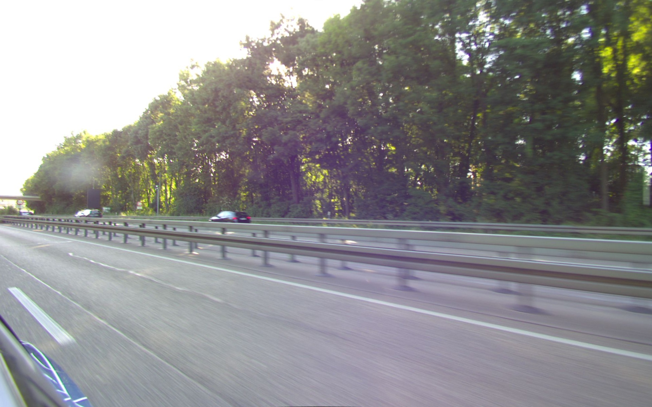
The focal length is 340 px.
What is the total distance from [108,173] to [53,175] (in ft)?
46.1

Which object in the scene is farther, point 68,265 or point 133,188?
point 133,188

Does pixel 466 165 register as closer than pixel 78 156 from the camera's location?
Yes

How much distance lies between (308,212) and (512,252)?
2677 cm

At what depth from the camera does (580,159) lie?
2048 cm

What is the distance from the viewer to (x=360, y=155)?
90.0 feet

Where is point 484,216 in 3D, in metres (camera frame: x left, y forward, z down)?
(-10.67, 22.07, 0.93)

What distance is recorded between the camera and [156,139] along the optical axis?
152 ft

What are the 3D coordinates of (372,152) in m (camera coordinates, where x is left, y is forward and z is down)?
(-4.54, 29.85, -4.30)

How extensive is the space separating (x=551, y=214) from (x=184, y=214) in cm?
4275

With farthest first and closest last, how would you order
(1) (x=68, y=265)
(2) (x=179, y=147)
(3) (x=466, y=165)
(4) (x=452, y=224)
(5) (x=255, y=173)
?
(2) (x=179, y=147)
(5) (x=255, y=173)
(3) (x=466, y=165)
(4) (x=452, y=224)
(1) (x=68, y=265)

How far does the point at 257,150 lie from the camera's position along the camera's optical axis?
3286 centimetres

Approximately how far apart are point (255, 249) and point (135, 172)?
74.7 metres

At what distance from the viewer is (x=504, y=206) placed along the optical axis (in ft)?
68.7

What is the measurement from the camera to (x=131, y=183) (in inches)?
2550

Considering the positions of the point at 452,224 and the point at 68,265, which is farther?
the point at 452,224

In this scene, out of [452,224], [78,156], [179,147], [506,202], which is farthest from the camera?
[78,156]

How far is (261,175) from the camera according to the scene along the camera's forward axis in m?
35.3

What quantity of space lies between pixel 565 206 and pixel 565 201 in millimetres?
306

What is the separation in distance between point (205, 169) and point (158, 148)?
9.73 metres

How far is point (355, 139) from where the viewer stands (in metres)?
26.7

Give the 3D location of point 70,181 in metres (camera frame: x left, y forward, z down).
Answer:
(52.62, 71.21, -4.21)

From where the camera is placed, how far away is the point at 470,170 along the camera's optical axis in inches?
1135
